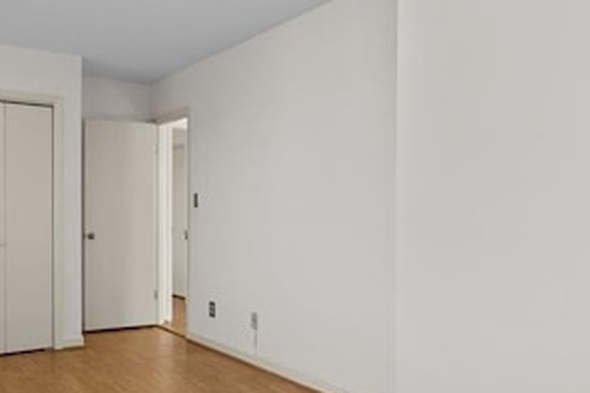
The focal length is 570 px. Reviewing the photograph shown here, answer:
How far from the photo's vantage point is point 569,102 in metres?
2.11

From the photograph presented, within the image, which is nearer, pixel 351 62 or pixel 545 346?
pixel 545 346

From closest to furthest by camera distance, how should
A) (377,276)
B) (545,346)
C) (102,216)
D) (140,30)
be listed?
1. (545,346)
2. (377,276)
3. (140,30)
4. (102,216)

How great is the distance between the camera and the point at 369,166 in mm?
3418

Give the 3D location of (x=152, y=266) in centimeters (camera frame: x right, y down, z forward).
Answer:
(-143, 70, 548)

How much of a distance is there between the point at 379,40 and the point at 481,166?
131 centimetres

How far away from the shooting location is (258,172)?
4.28 meters

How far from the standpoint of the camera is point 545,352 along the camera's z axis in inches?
84.3

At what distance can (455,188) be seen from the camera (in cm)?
243

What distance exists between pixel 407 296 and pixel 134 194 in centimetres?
349

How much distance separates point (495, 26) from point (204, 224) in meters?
3.12

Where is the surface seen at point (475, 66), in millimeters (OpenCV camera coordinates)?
(679, -501, 2383)

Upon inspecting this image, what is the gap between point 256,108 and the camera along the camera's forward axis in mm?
4327

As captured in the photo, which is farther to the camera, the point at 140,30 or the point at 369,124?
the point at 140,30

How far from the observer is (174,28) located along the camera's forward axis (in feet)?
13.3

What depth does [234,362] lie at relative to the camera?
14.4 ft

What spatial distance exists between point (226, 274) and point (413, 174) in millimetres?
2393

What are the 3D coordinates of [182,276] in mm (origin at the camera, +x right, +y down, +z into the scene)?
(-1543, 1076, 7472)

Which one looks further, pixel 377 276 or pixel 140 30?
pixel 140 30

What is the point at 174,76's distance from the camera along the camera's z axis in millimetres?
5363

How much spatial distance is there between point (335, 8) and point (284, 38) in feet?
1.75

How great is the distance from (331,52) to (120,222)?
8.99 feet

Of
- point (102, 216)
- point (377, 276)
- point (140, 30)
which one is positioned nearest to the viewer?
point (377, 276)
